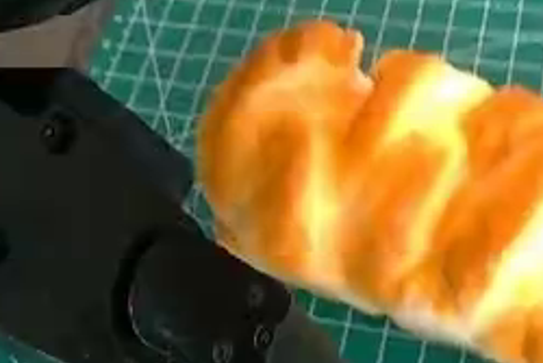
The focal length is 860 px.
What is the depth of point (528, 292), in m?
0.171
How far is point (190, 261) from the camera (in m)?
0.091
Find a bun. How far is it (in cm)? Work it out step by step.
Position in the image: (437, 201)
Edges: (394, 318), (484, 82)
Size in the image = √((484 − 394)² + (318 − 82)²) = 253 px
True size ≈ 5.7 cm
Distance from the camera = focal length × true size / size in the image = 860 × 5.7 / 253 = 19.4 cm
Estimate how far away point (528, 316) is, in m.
0.172
